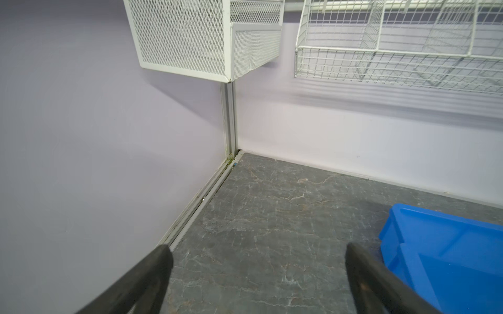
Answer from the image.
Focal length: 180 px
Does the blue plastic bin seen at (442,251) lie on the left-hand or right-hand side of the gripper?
Right.
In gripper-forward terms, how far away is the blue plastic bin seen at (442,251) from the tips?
14.2cm.
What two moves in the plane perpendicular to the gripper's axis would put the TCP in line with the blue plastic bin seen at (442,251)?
33.5cm right, then 19.6cm down.
